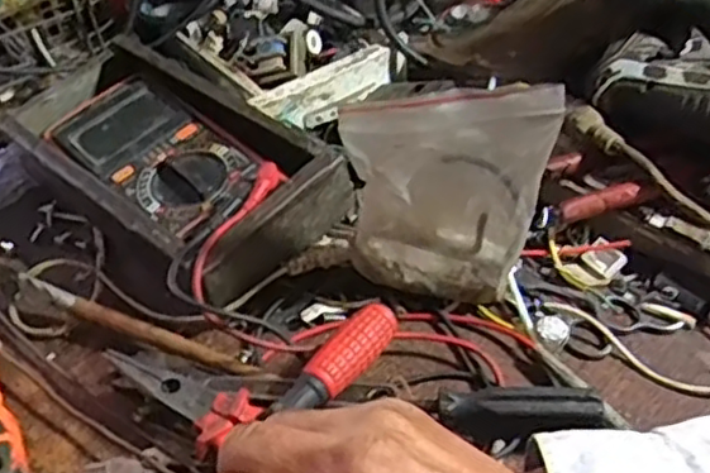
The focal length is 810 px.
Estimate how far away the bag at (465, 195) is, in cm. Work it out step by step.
Edges: (337, 125), (562, 124)
Physical size: about 11.3 cm
Size in the image = sqrt((562 - 337)^2 + (125 - 124)^2) = 225 px
Depth = focal length * physical size / size in the image = 810 * 11.3 / 225 = 40.7 cm
